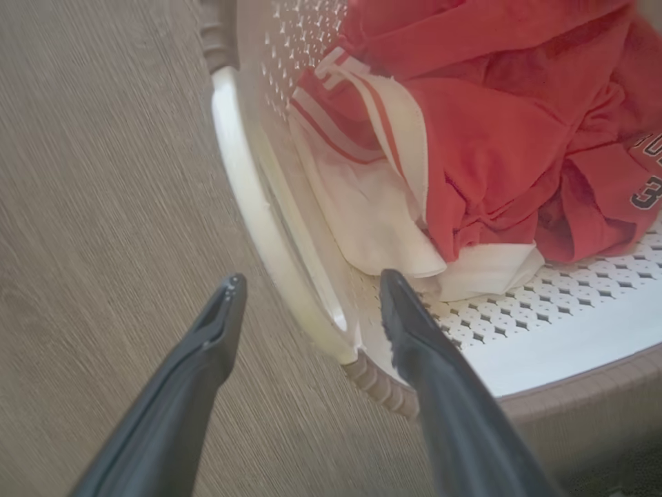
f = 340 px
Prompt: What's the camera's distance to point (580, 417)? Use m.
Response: 0.326m.

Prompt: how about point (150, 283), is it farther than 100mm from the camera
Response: Yes.

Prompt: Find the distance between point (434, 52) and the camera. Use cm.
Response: 19.1cm.

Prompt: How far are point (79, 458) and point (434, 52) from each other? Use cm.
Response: 46.5cm.

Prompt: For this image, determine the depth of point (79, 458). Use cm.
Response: 32.3cm.

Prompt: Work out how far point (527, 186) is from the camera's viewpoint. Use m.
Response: 0.201m.

